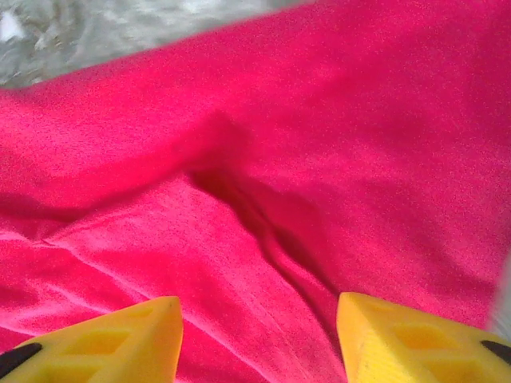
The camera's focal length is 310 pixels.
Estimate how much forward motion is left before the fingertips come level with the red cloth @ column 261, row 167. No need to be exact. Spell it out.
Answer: sixty-three millimetres
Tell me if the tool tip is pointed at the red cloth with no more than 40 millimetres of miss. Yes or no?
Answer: yes
